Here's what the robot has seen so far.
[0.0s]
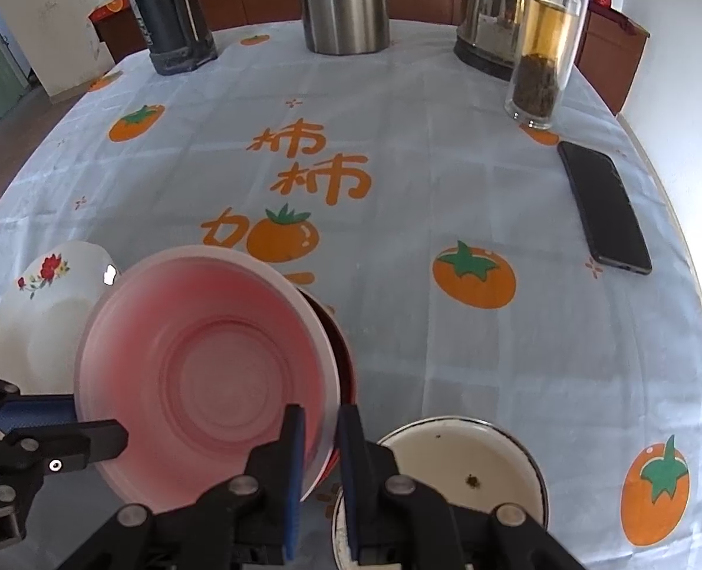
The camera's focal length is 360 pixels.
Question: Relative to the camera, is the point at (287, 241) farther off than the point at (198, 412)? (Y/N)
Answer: Y.

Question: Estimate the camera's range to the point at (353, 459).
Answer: Approx. 8.7 centimeters.

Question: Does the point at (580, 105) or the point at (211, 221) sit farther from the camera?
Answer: The point at (580, 105).

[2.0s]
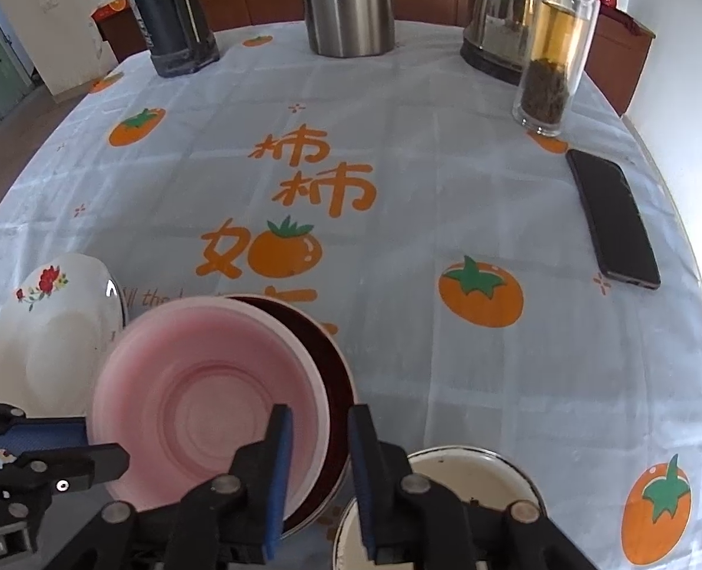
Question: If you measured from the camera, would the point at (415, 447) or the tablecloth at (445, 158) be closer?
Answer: The point at (415, 447).

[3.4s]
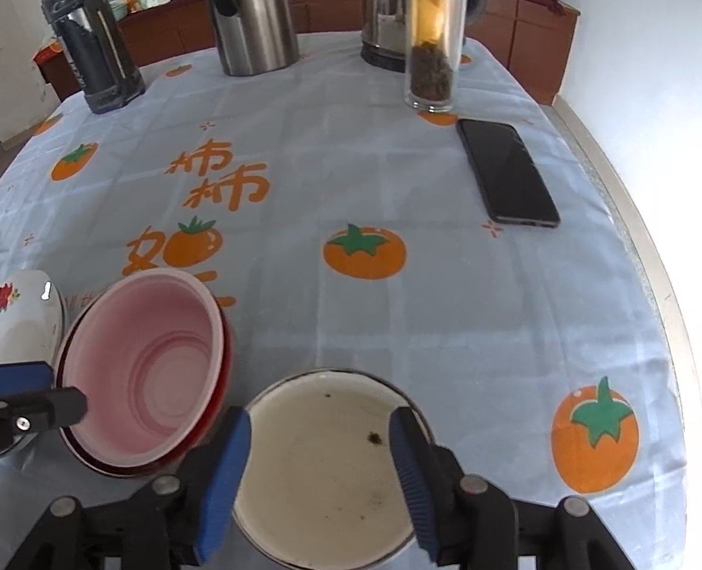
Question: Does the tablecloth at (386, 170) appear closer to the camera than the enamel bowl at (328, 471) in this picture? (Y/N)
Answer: N.

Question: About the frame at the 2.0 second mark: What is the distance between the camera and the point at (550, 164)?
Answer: Approx. 31.8 centimeters.

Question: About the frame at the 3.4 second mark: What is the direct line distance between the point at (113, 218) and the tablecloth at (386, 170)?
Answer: Approx. 28.9 centimeters.

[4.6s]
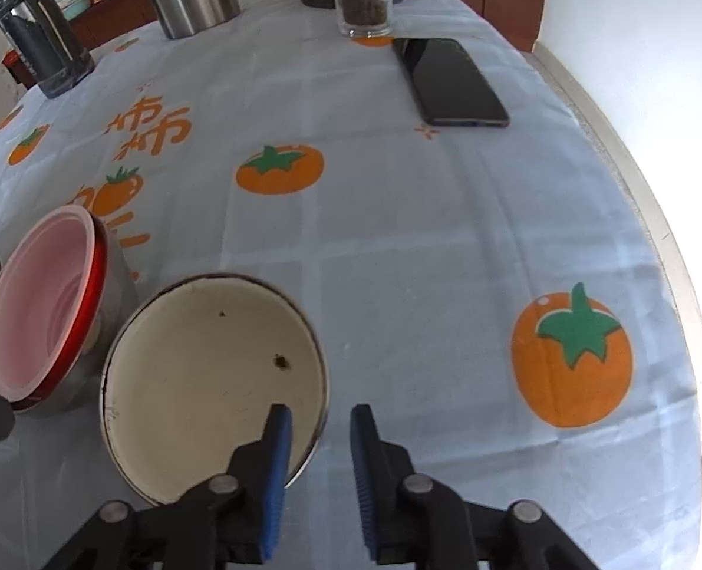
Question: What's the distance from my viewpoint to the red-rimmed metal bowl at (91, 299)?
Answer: Approx. 13.2 centimeters.

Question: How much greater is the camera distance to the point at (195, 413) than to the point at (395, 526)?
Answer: Approx. 8.5 centimeters.

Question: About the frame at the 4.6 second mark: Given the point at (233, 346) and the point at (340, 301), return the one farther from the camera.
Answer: The point at (340, 301).

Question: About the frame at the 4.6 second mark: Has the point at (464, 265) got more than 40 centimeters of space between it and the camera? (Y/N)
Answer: N.

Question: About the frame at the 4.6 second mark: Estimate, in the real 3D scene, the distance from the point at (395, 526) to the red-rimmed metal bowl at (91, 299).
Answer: Approx. 15.2 centimeters.

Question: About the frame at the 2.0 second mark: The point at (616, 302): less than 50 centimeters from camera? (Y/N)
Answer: Y.

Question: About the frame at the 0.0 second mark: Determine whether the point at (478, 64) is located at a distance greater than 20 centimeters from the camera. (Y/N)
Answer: Y.

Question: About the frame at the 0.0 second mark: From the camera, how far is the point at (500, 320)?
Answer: Approx. 23.5 centimeters.

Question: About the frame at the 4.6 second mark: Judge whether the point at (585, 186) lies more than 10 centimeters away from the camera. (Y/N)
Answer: Y.

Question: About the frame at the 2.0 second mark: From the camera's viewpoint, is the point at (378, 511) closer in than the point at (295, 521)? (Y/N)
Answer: Y.

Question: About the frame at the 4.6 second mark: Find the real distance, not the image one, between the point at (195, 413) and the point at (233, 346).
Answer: Approx. 3.7 centimeters.

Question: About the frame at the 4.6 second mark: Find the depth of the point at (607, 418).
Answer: Approx. 15.4 centimeters.

